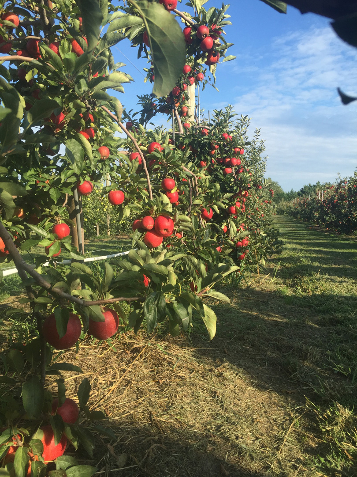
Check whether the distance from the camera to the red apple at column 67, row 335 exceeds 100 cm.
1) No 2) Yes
1) No
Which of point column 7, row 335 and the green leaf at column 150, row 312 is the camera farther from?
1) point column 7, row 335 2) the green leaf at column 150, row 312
1) point column 7, row 335
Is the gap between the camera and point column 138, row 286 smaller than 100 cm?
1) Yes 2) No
1) Yes
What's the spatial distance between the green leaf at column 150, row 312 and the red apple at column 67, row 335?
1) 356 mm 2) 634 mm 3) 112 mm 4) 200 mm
4) 200 mm
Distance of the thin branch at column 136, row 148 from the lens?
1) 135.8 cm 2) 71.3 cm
1) 135.8 cm
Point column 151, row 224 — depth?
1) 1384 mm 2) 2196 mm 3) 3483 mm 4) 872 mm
1) 1384 mm
